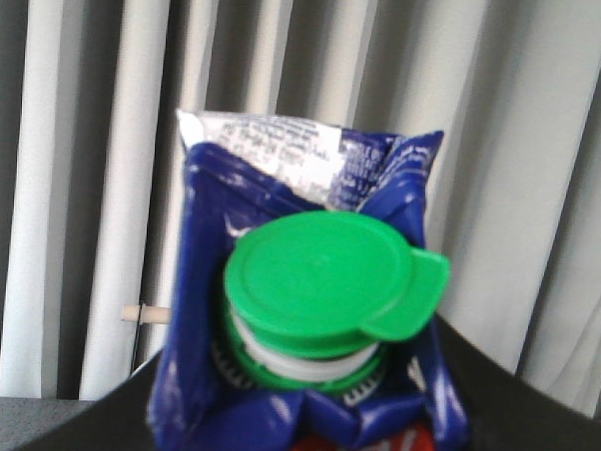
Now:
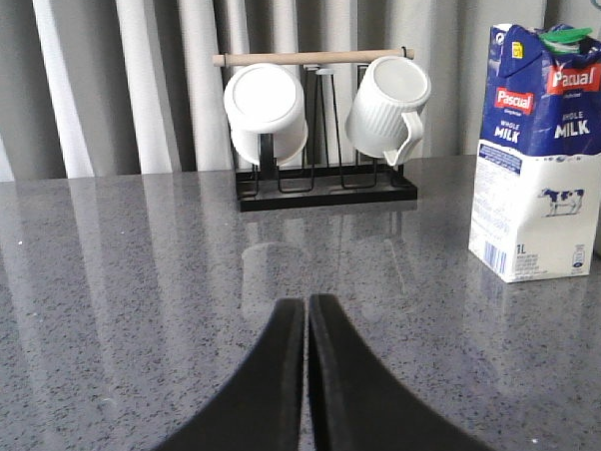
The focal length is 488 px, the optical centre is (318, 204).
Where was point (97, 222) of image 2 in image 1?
out of view
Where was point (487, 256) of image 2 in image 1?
out of view
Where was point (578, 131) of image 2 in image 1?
out of view
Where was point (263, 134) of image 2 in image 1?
out of view
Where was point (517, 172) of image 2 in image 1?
out of view
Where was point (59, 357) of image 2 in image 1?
out of view
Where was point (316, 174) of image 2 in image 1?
hidden
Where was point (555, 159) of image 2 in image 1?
out of view
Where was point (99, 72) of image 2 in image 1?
out of view
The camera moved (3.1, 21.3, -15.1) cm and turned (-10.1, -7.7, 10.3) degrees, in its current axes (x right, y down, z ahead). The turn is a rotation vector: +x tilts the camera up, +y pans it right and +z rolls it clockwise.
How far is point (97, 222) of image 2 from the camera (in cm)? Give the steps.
Match in image 1: out of view, so can't triangulate
Depth by eye ≈ 57.5 cm
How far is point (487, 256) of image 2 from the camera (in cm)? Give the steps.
Match in image 1: out of view, so can't triangulate
Depth by eye ≈ 43.8 cm
